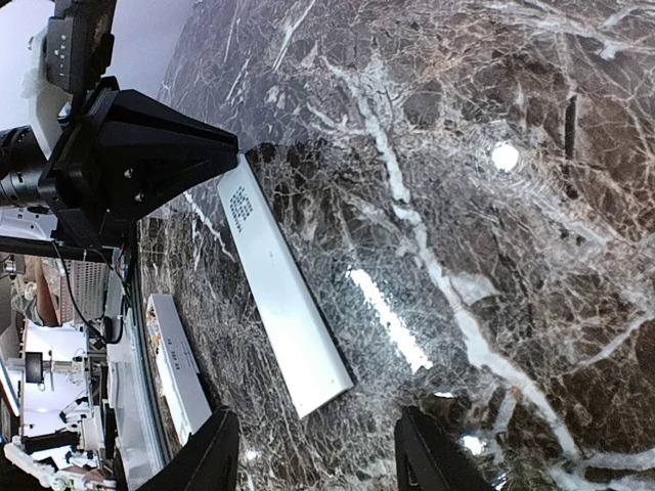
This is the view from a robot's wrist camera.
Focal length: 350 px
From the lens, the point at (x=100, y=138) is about 5.9 in away.
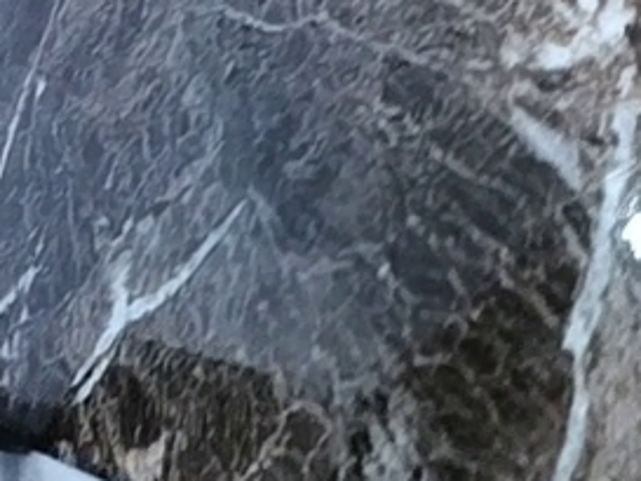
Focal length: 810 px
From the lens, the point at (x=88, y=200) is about 8.8 in away.
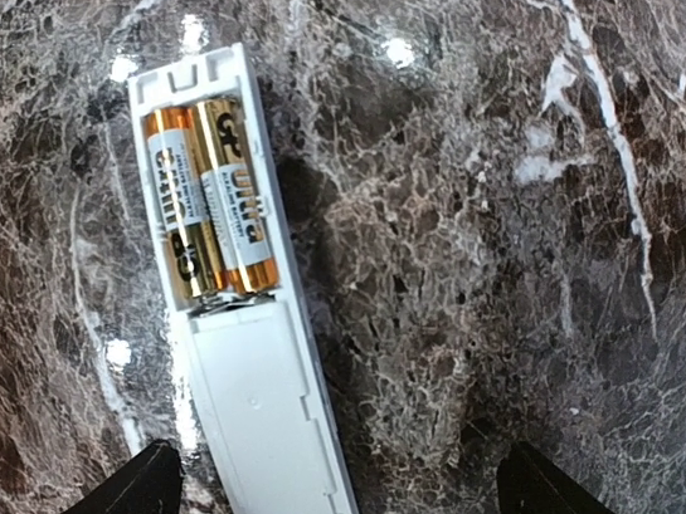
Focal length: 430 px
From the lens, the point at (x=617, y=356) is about 4.5 in away.
